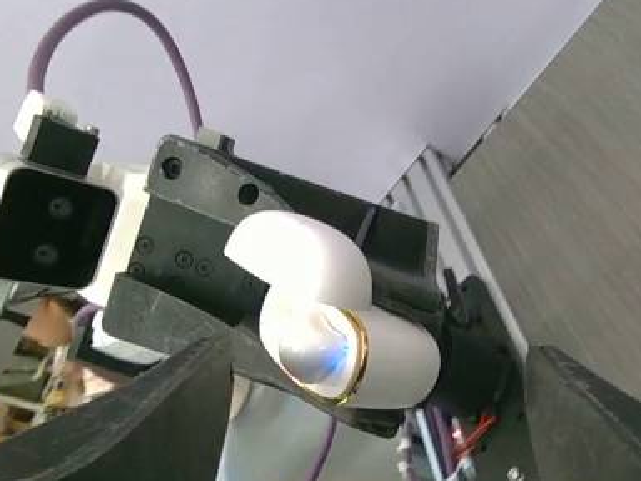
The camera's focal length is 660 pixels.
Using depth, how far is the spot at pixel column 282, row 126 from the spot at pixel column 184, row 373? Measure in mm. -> 588 millimetres.
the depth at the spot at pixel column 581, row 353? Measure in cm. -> 42.8 centimetres.
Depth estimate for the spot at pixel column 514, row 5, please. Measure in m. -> 0.636 metres.
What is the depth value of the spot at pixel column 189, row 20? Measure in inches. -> 24.4 inches.
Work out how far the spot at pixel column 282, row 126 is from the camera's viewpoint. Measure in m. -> 0.691 metres.
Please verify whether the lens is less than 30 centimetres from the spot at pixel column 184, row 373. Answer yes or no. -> Yes.
